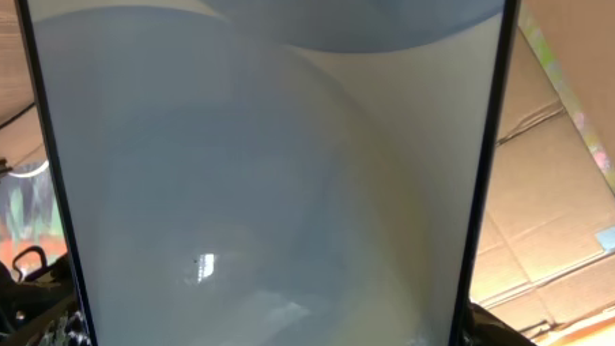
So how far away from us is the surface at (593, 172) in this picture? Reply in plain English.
Estimated at 87.6 centimeters.
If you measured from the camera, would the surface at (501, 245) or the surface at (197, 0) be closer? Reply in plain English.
The surface at (197, 0).
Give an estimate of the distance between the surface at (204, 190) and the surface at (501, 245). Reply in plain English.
Straight line: 97.2 centimeters.
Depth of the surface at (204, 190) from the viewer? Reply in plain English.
It's roughly 7.5 centimeters from the lens.
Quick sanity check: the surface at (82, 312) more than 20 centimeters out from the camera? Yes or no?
No.
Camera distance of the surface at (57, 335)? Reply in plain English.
That's 7.4 centimeters.
